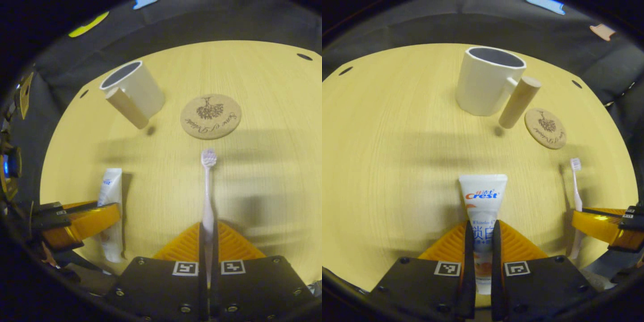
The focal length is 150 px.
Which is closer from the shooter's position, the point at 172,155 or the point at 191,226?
the point at 191,226

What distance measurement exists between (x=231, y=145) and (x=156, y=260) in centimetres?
14.1

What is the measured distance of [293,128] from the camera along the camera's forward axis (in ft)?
0.362

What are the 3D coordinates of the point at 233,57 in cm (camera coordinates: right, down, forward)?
(13.1, -26.7, 21.1)

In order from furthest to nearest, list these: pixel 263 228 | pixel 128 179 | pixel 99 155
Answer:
pixel 99 155
pixel 128 179
pixel 263 228

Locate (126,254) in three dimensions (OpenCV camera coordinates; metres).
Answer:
(-0.061, 0.139, 0.153)

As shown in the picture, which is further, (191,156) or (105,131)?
(105,131)

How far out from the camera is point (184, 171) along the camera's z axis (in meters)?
0.154

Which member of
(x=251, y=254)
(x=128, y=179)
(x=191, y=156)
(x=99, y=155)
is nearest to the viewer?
(x=251, y=254)

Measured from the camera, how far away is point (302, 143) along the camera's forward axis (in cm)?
10.0

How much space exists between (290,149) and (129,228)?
0.717ft

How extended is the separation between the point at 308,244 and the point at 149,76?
299mm

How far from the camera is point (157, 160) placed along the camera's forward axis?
0.175m

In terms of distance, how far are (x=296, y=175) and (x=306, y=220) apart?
57 millimetres

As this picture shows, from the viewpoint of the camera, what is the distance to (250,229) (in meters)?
0.101

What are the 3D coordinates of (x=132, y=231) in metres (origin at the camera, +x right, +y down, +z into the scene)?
(-0.042, 0.095, 0.159)

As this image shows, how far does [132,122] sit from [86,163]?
0.492 ft

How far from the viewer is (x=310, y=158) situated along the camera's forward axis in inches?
3.55

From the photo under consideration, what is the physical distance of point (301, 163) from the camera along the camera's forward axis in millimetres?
95

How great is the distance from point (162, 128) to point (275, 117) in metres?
0.149

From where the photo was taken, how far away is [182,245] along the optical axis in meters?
0.094

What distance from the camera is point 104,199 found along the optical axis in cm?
16.3

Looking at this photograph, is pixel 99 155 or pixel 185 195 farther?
pixel 99 155
